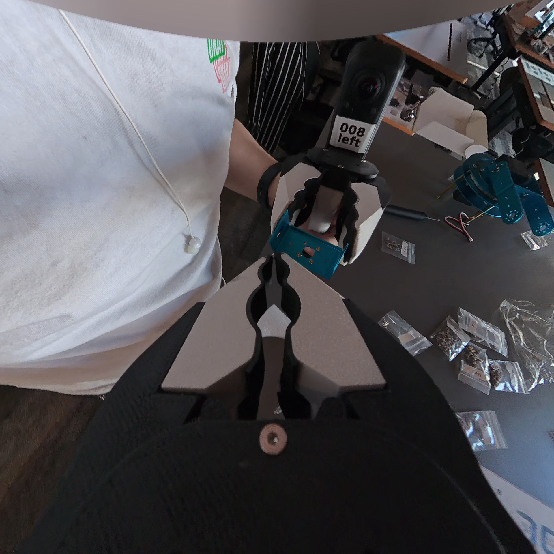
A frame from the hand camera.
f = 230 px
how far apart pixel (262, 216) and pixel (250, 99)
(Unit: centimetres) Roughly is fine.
Around 68 cm
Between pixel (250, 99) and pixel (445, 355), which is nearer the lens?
Pixel (445, 355)
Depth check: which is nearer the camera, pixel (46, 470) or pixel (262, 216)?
Pixel (46, 470)
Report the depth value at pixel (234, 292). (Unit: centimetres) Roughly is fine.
Around 10 cm
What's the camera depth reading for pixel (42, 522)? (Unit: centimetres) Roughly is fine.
Around 4 cm
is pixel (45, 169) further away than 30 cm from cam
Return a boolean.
False
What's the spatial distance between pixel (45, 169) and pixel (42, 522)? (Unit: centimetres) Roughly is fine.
Around 16 cm
